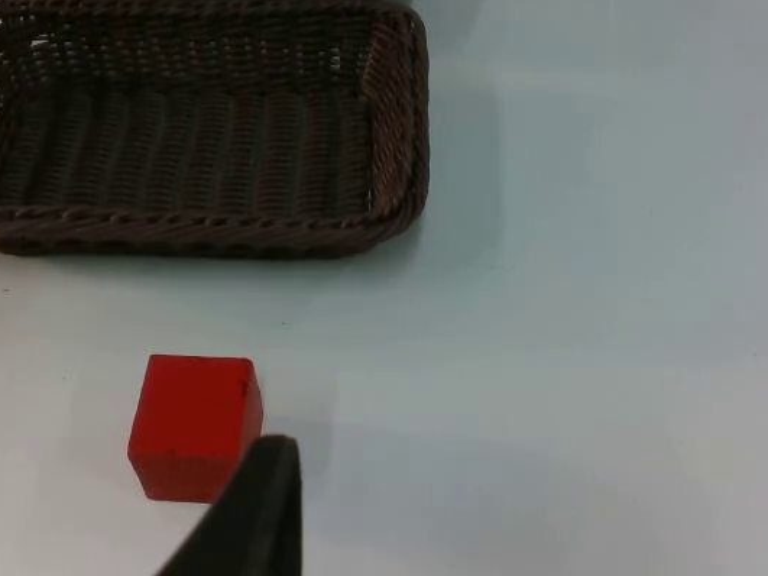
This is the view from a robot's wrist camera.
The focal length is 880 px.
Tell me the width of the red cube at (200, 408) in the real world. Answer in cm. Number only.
5.9
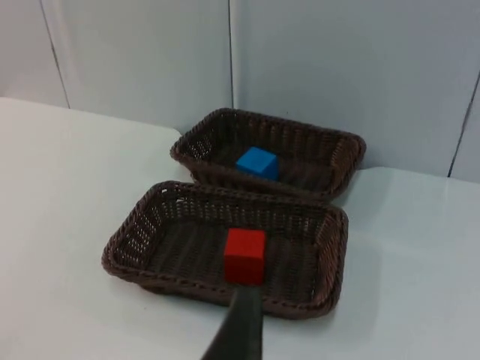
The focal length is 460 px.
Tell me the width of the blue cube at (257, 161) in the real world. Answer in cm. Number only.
6.2
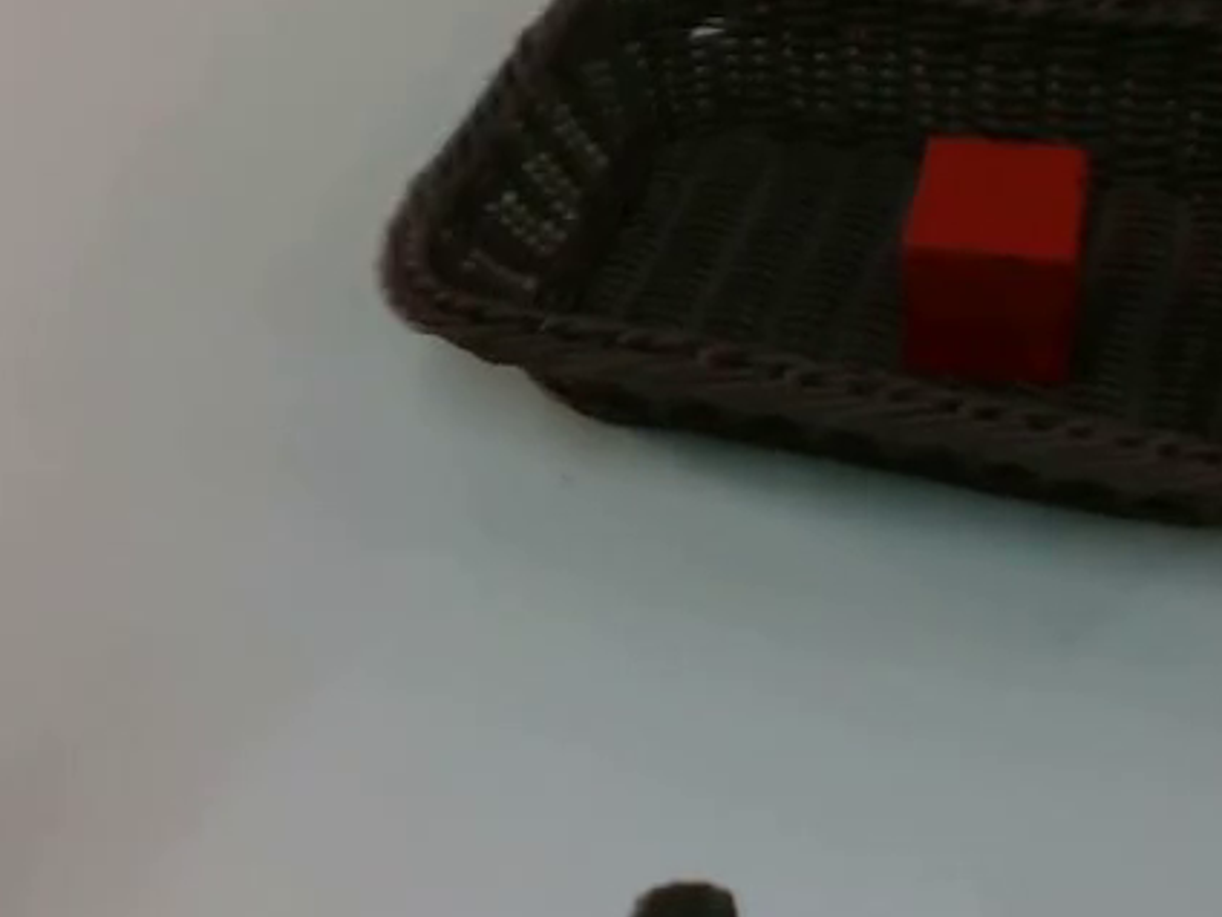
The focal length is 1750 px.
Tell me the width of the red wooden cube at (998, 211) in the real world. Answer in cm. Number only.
4.8
